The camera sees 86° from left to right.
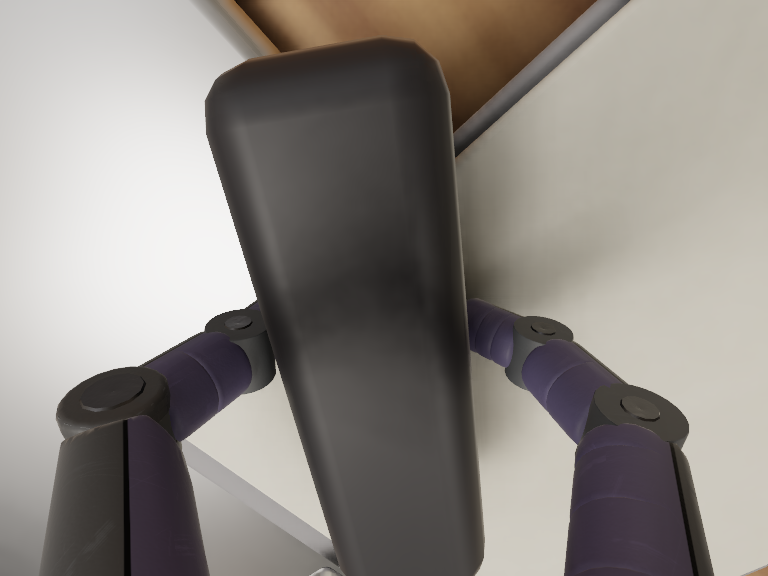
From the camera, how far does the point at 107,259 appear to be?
153 millimetres

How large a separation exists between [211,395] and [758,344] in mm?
183

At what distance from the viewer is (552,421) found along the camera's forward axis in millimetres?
164

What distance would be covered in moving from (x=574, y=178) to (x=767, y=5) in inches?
2.38

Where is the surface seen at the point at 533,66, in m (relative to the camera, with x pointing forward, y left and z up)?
(0.119, -0.044, 0.064)

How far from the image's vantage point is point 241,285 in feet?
0.515

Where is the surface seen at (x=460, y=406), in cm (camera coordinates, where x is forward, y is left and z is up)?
(10.3, -1.9, -3.0)

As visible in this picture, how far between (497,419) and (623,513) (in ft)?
0.338

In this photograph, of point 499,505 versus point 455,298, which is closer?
point 455,298

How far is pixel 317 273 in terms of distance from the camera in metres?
0.085

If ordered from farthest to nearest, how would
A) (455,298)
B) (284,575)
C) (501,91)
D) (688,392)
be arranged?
(284,575), (688,392), (501,91), (455,298)

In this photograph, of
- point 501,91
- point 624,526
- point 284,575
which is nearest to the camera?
point 624,526

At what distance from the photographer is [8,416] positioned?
0.608 ft

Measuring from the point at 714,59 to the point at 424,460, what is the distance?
133mm

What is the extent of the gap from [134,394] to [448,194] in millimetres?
74

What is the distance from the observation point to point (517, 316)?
123 millimetres

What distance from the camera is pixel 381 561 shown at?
12.3 cm

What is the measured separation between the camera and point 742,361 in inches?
5.94

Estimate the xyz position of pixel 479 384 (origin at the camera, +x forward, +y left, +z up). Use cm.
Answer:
(15.7, -3.7, -3.7)

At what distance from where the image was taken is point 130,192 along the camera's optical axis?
0.142 meters

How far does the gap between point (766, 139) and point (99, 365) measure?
0.819ft

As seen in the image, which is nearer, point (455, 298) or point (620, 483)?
point (620, 483)

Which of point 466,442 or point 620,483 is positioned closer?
point 620,483
